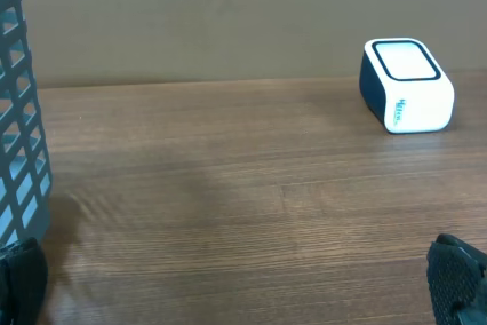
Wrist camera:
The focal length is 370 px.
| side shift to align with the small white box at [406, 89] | right 201 millimeters |
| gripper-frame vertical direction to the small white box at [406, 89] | down |
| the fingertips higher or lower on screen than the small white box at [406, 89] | lower |
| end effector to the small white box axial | 351 millimeters |
